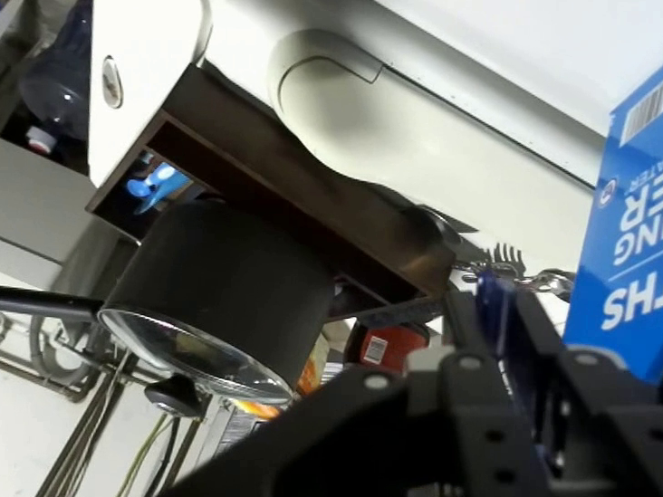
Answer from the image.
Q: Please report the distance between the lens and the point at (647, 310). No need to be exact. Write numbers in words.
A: two hundred sixty millimetres
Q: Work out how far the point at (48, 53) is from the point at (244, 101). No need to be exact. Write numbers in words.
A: one thousand four hundred eighty-seven millimetres
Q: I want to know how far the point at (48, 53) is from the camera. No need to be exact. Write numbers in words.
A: one thousand seven hundred ninety-eight millimetres
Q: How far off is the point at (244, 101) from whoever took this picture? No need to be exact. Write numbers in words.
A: five hundred thirty millimetres
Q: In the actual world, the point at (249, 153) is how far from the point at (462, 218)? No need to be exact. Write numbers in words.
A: one hundred eighty-eight millimetres
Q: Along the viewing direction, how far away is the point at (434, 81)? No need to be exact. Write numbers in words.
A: four hundred thirty-six millimetres
